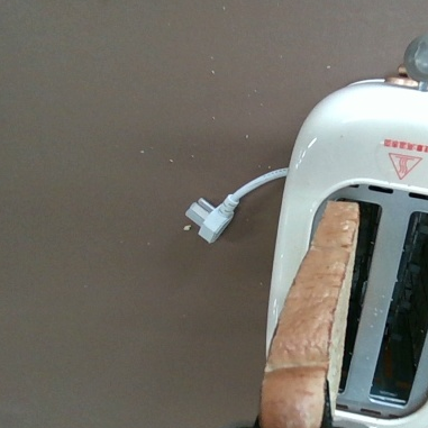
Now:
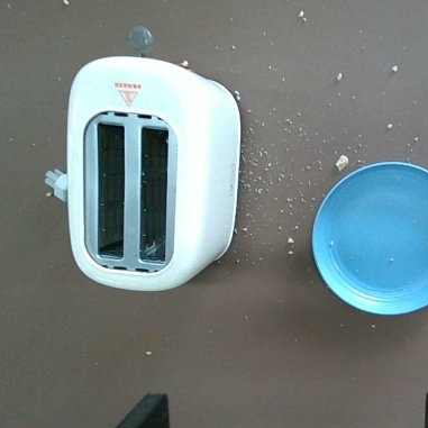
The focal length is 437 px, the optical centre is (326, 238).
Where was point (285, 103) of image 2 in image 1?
out of view
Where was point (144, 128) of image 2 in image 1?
[415, 212]
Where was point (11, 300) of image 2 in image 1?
[132, 346]
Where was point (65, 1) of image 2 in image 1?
out of view
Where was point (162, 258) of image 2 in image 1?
[401, 396]
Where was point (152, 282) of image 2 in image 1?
out of view
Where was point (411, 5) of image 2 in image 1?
out of view
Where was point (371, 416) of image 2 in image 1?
out of view
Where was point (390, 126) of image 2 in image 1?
out of view
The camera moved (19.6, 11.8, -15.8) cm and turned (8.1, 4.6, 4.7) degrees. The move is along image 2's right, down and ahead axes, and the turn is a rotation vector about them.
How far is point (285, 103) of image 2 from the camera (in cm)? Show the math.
Match in image 1: out of view, so can't triangulate
Depth ~ 54.1 cm
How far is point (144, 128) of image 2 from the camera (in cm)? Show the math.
Match in image 1: (415, 212)
Lens distortion: small
With the camera's turn undone = (415, 212) rotated by (-8.1, -4.6, -4.7) degrees = (379, 268)
Parallax in x = 379 - 144 = 235 px
Pixels from centre = 379 - 326 = 53 px
Depth = (focal length * move right - pixels from centre * move ahead) / parallax = (437 * 19.6 - 53 * (-15.8)) / 235 = (8565.2 - (-837.4)) / 235 = 9402.6 / 235 = 40.0 cm
